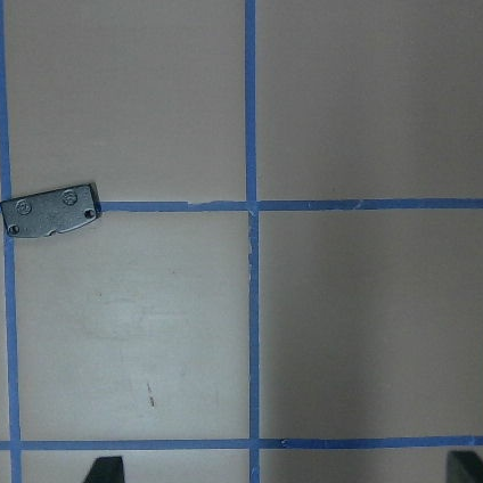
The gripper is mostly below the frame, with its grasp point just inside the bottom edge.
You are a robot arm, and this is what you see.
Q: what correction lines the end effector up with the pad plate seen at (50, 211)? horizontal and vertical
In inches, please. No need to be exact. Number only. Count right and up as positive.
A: (-8, +3)
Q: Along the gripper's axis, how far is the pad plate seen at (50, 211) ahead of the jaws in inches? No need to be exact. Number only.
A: 14
